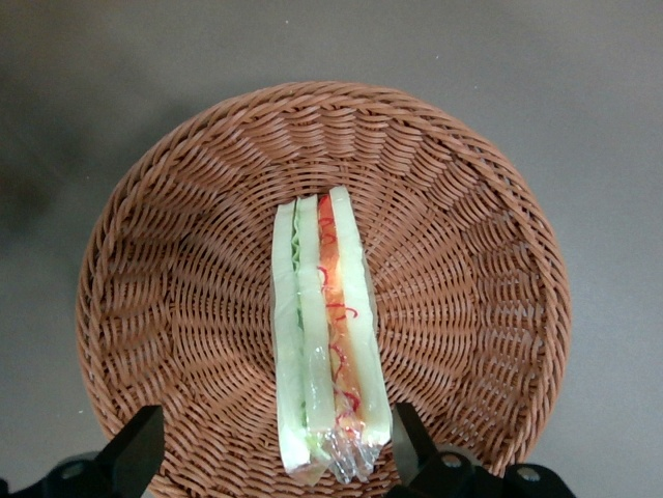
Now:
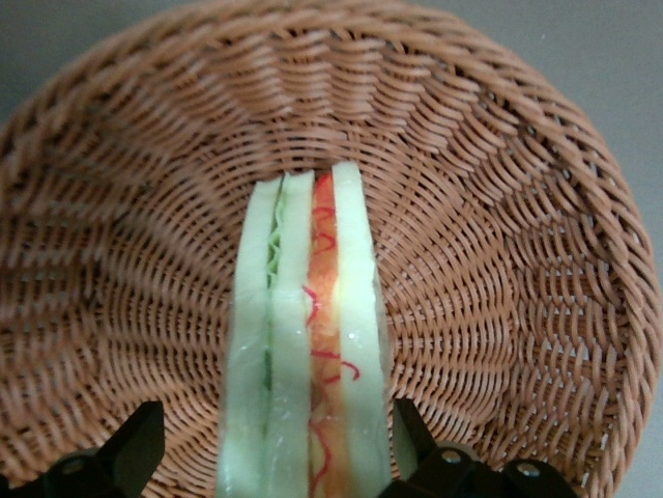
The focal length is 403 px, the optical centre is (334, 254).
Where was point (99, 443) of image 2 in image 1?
[176, 401]
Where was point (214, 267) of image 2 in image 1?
[252, 267]
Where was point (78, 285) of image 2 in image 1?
[158, 286]
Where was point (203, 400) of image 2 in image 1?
[249, 367]
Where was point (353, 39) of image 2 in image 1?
[335, 109]
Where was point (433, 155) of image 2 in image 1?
[402, 177]
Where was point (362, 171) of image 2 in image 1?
[350, 192]
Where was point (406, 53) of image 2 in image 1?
[371, 115]
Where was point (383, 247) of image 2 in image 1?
[370, 245]
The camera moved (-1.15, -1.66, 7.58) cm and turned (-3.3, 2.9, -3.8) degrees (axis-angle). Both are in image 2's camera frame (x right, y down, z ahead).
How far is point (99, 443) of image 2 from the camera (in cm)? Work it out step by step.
Match in image 1: (176, 401)
Lens distortion: small
Without the rotation = (176, 401) rotated by (3.3, -2.9, 3.8) degrees = (146, 367)
Parallax in y = 367 - 443 = -76 px
Pixels from centre = 367 - 254 = 113 px
Depth = (focal length * move down - pixels from centre * move ahead) / parallax = (403 * (-1.66) - 113 * 7.58) / (-76) = (-668.98 - 856.54) / (-76) = -1525.52 / (-76) = 20.1 cm
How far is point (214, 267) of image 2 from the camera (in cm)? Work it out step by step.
Match in image 1: (252, 267)
Lens distortion: small
Without the rotation = (252, 267) rotated by (3.3, -2.9, 3.8) degrees = (231, 238)
Parallax in y = 238 - 267 = -29 px
Pixels from centre = 238 - 254 = -16 px
Depth = (focal length * move down - pixels from centre * move ahead) / parallax = (403 * (-1.66) - (-16) * 7.58) / (-29) = (-668.98 - (-121.28)) / (-29) = -547.7 / (-29) = 18.9 cm
